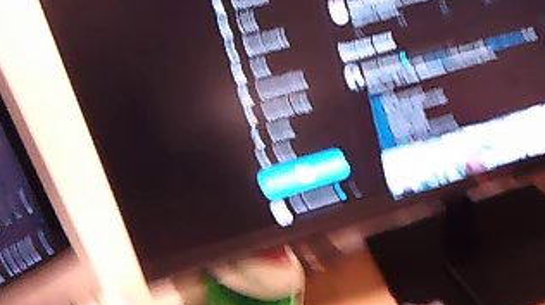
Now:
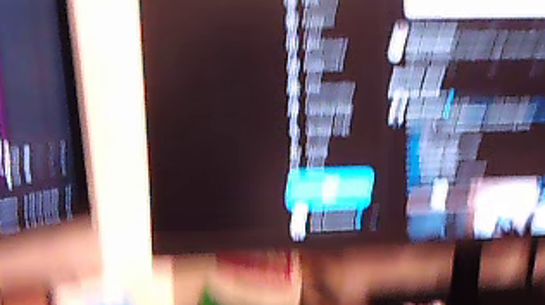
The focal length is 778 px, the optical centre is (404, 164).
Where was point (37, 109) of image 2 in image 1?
out of view
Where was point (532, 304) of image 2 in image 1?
[528, 206]
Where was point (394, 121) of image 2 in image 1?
[353, 84]
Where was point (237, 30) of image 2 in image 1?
[165, 32]
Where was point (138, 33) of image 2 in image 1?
[62, 60]
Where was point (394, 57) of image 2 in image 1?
[338, 18]
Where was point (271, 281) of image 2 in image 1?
[269, 264]
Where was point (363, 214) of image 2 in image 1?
[343, 184]
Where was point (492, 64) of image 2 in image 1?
[442, 0]
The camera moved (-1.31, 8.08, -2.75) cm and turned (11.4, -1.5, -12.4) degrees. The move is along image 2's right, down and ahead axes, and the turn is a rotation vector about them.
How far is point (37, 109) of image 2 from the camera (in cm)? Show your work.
Match in image 1: out of view, so can't triangulate
Depth ≈ 55.4 cm
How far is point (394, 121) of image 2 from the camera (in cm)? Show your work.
Match in image 1: (353, 84)
Lens distortion: small
Corrected for the turn = (353, 84) rotated by (-11.4, 1.5, 12.4) degrees = (375, 231)
Shift in y = 231 - 121 = 110 px
Pixels from centre = 231 - 164 = 67 px
Depth = (focal length * move down - pixels from centre * move ahead) / shift = (778 * 8.08 - 67 * (-2.75)) / 110 = (6286.24 - (-184.25)) / 110 = 6470.49 / 110 = 58.8 cm
